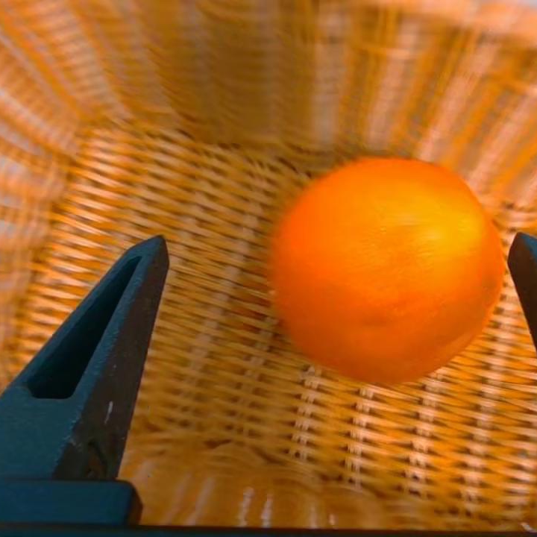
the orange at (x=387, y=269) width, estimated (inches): 2.7
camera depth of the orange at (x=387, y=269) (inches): 5.1
